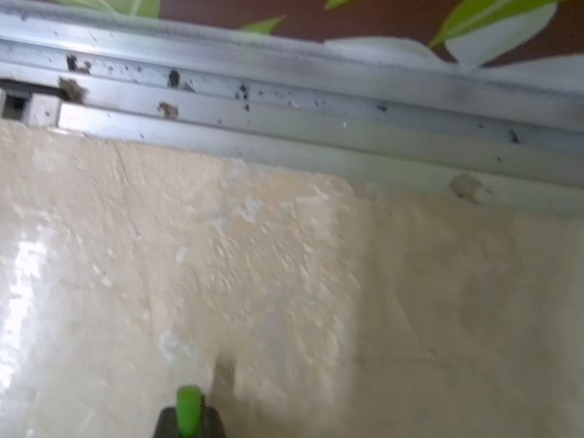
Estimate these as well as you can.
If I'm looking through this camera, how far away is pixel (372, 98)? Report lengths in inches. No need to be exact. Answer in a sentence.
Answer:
The distance between the lens and pixel (372, 98) is 7in.
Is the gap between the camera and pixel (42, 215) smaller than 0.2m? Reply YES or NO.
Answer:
YES
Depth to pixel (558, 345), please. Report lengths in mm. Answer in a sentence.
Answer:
Pixel (558, 345) lies at roughly 120mm from the camera.
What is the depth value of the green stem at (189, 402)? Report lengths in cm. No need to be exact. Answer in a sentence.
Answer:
The green stem at (189, 402) sits 9cm from the camera.
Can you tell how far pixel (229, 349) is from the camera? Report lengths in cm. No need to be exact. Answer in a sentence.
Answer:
The distance from the camera to pixel (229, 349) is 10cm.
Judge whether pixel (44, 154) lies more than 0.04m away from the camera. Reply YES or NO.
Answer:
YES
